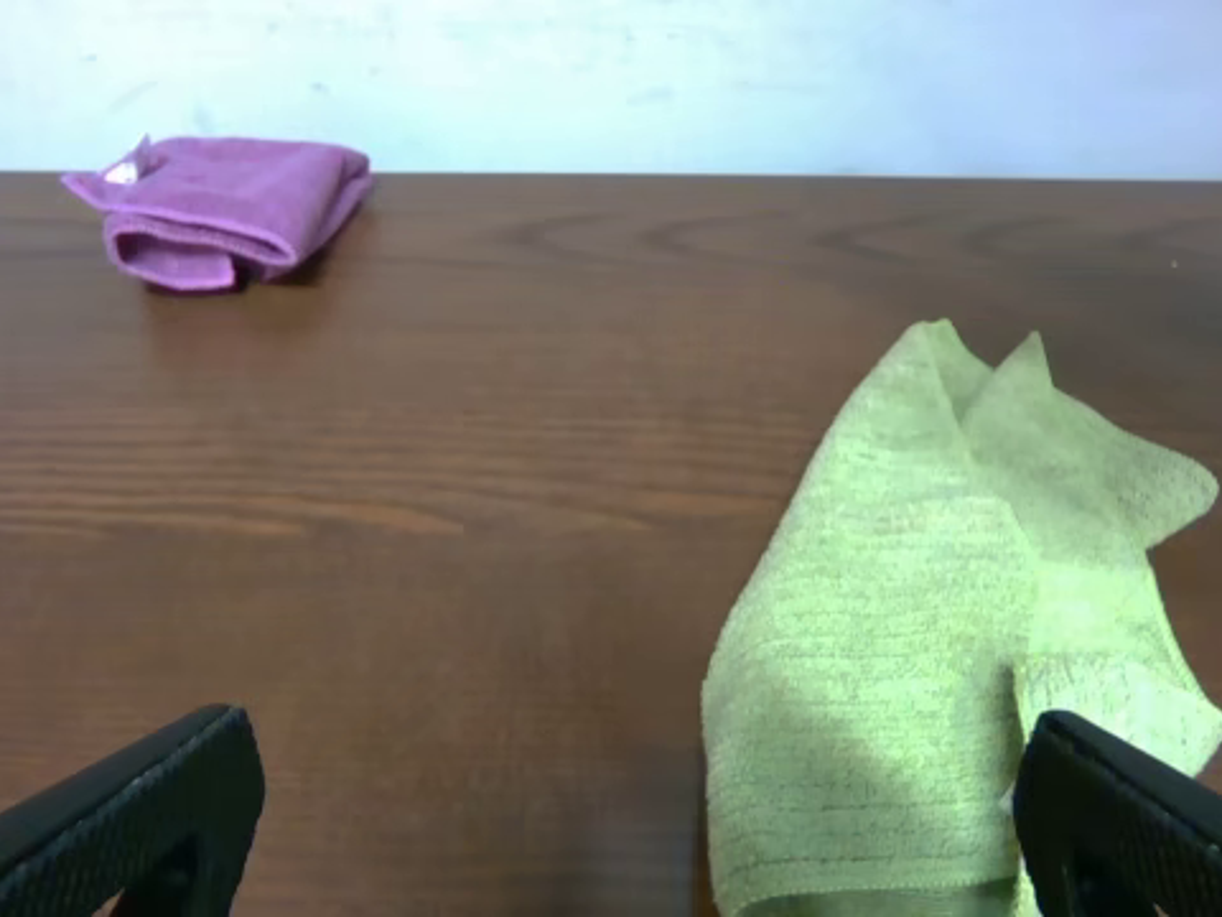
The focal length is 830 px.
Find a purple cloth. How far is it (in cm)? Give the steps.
Location: (222, 207)
Edge pixels: (103, 215), (352, 215)
Size in pixels = 352 - 103 = 249 px
Actual size ~ 13.7 cm
Distance from the camera = focal length * actual size / size in pixels = 830 * 13.7 / 249 = 45.7 cm
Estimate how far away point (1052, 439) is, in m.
0.36
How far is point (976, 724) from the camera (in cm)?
24.0
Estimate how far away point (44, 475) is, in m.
0.34
